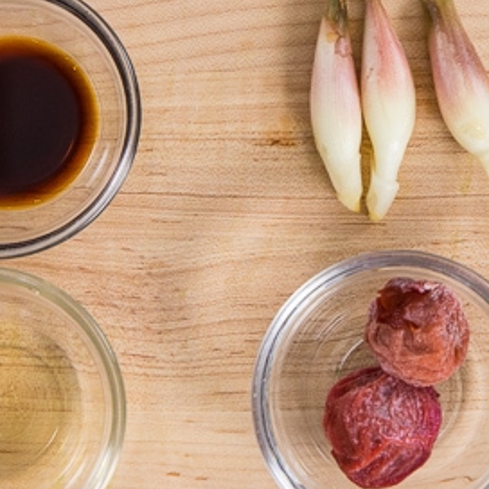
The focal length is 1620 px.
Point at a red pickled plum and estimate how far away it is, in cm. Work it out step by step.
Position in the image: (380, 426)
Endpoints: (367, 369), (392, 484)
Size in pixels = √((392 − 367)² + (484 − 369)²) = 118 px
Real size ≈ 2.9 cm
Depth = focal length × real size / size in pixels = 1620 × 2.9 / 118 = 39.8 cm
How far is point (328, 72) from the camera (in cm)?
41.8
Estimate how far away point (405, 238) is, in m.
0.426
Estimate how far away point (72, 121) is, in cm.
42.0
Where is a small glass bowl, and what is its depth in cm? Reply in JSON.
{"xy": [466, 401], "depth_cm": 42.1}
